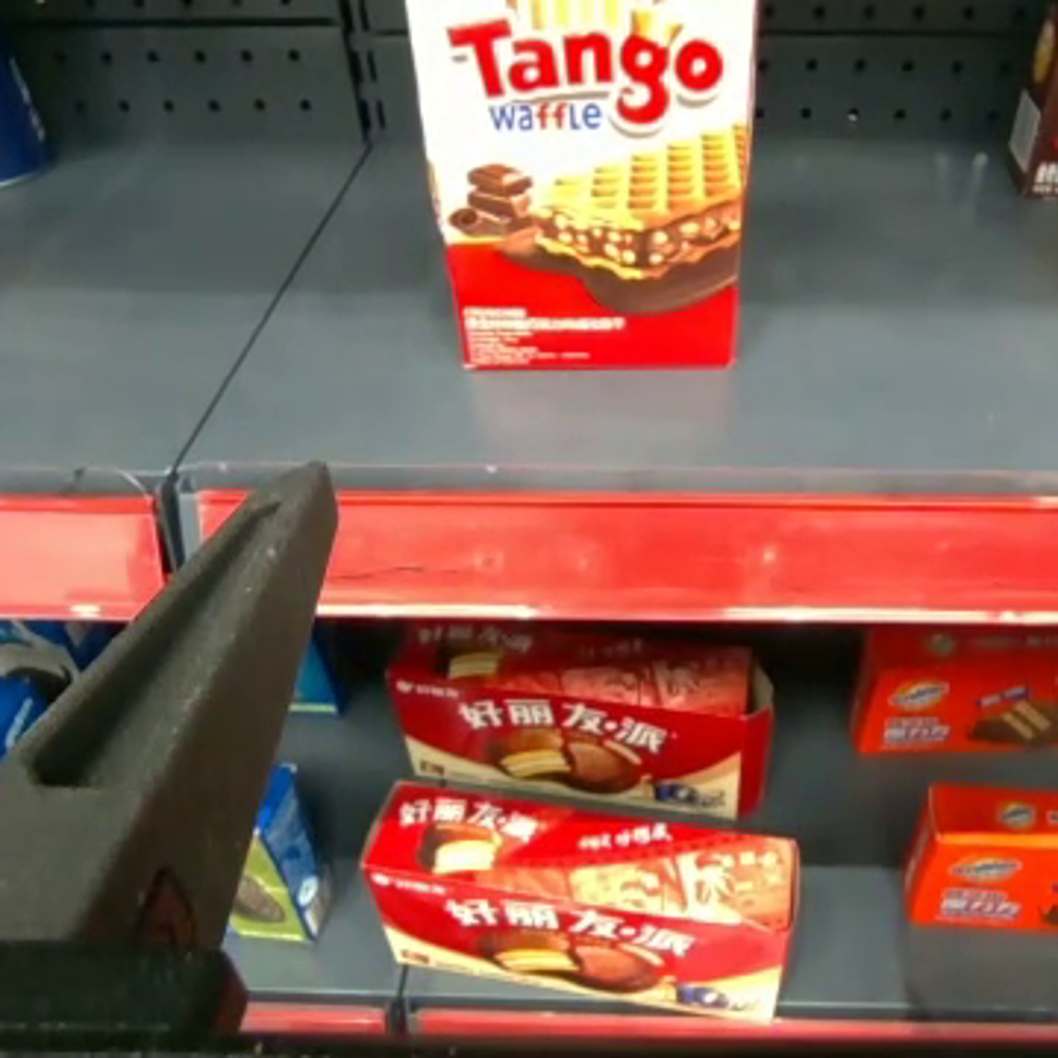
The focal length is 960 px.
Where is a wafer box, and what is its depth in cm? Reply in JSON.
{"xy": [598, 177], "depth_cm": 27.2}
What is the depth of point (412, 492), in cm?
27.0
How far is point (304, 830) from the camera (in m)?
0.54
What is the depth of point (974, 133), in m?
0.47
